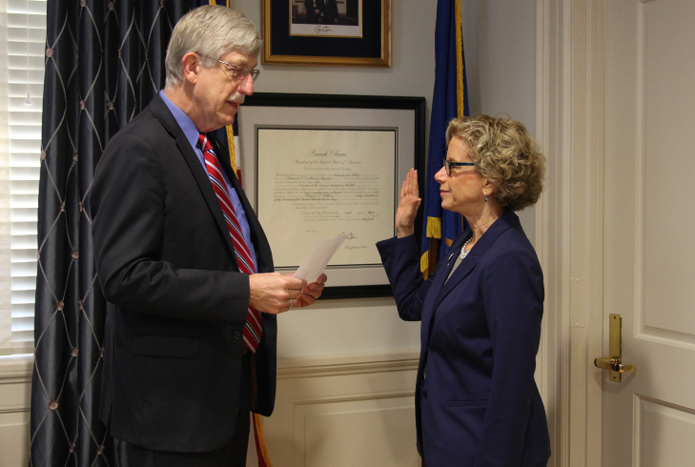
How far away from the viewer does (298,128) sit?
2.33 meters

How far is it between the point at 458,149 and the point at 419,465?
1598mm

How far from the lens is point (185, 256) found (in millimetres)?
1333

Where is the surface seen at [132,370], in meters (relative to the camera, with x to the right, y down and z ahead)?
(-0.52, 0.33, 1.31)

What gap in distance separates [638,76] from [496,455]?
4.34 feet

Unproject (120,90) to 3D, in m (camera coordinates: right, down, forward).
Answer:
(-0.87, -0.55, 2.08)

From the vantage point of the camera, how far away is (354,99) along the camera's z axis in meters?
2.36

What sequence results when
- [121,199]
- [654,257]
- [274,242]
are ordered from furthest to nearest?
[274,242] → [654,257] → [121,199]

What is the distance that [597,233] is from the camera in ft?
6.36

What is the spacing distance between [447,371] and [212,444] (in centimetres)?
64

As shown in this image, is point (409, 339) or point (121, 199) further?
point (409, 339)

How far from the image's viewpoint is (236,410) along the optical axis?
140cm

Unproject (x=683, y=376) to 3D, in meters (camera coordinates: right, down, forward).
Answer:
(1.05, 0.45, 1.70)

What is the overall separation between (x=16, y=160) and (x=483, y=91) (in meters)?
1.94

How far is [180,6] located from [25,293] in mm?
1267

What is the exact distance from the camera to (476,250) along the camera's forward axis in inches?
58.9

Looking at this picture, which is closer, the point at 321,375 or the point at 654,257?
the point at 654,257

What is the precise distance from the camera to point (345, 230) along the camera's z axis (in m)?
2.40

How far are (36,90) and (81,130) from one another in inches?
11.0

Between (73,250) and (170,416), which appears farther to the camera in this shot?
(73,250)

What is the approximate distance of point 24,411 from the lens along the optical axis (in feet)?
6.88

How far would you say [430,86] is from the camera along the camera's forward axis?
8.13ft

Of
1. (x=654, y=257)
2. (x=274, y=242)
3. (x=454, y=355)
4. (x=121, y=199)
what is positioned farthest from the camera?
(x=274, y=242)
